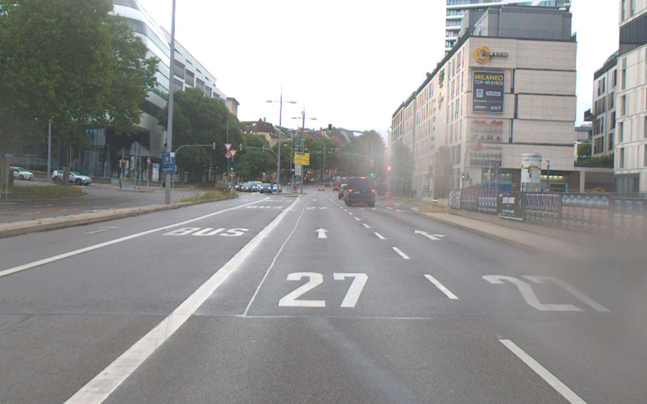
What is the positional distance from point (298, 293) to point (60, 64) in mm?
48118

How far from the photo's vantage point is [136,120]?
252 feet

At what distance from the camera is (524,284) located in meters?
13.1

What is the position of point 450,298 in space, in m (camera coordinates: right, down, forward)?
(1.73, 1.26, 11.37)

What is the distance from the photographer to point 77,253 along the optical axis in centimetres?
1750

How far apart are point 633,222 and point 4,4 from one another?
4827 centimetres

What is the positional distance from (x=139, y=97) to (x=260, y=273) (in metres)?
65.9

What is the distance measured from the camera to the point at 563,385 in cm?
655

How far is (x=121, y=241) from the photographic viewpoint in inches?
831

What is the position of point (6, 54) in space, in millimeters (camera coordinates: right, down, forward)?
(-20370, -9067, 54149)

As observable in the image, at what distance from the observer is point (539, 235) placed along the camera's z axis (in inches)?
934

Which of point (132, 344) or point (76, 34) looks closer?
point (132, 344)

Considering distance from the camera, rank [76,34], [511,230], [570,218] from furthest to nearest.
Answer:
[76,34] > [511,230] > [570,218]

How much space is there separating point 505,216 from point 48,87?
3542 centimetres

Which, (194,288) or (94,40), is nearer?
(194,288)

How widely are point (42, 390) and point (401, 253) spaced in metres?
13.1

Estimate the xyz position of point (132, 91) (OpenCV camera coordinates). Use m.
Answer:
(-17.51, -9.63, 76.79)

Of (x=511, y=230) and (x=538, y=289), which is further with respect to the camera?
(x=511, y=230)

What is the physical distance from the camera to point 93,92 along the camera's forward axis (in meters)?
63.1

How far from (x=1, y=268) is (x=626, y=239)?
12.3m

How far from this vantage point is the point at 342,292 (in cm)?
1190

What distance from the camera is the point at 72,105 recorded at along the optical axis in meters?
59.0

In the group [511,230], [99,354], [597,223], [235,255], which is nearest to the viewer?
[99,354]
